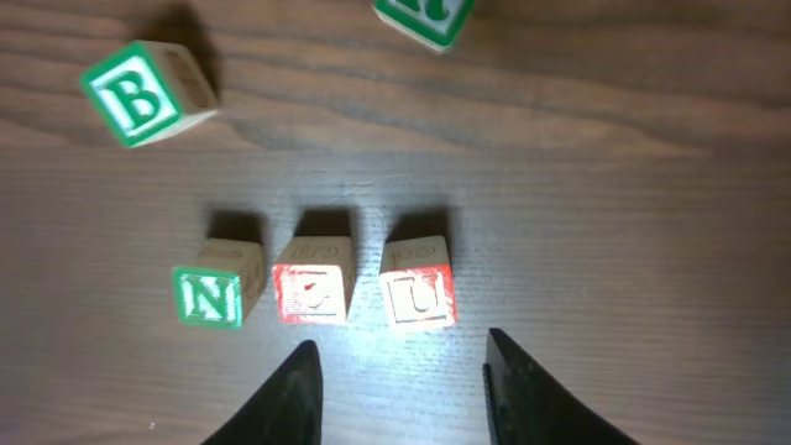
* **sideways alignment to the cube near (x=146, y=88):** 9.1 cm left
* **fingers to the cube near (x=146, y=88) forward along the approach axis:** 8.1 cm
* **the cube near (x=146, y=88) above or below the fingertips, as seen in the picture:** above
